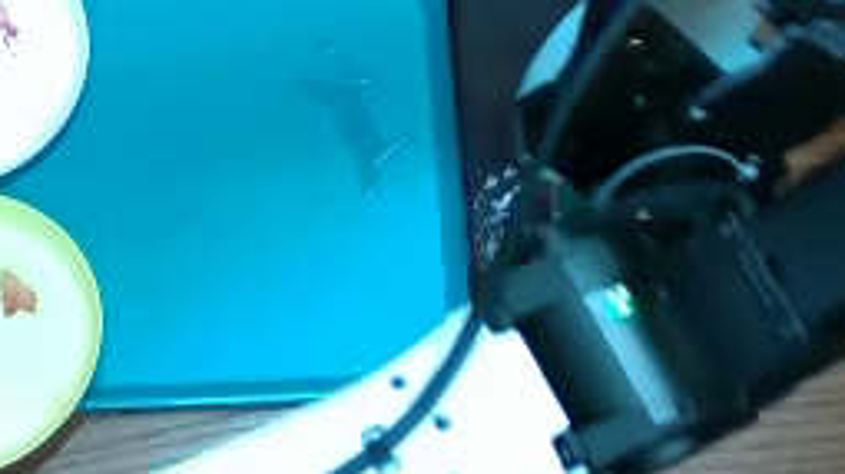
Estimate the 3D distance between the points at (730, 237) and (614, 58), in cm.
9.8
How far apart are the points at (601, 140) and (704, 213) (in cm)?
5.6
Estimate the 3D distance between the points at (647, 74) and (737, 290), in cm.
10.1
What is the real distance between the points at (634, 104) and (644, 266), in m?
0.114
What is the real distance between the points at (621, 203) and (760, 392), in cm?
8.5
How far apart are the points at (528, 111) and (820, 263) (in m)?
0.143
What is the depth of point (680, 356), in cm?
46.8
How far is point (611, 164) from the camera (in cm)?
58.1
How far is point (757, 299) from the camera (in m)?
0.496
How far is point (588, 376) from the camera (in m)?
0.461
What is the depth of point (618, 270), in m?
0.477
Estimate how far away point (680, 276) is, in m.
0.513
